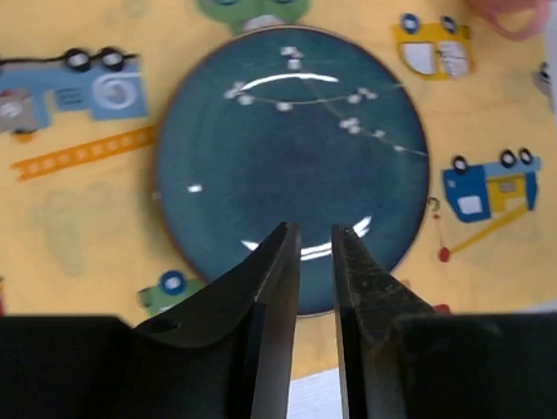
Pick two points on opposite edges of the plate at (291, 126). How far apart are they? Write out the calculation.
True span: about 21.0 cm
Edge pixels: (164, 120), (424, 212)
Span in the image = sqrt((424 - 164)^2 + (212 - 120)^2) = 276 px
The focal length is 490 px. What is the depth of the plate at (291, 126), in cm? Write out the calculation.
Distance from the camera = focal length * true span / span in the image = 490 * 21.0 / 276 = 37.3 cm
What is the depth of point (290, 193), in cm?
37.9
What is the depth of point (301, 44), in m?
0.372
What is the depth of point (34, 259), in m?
0.321
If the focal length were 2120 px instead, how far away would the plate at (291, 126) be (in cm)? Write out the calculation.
Distance from the camera = focal length * true span / span in the image = 2120 * 21.0 / 276 = 161.3 cm
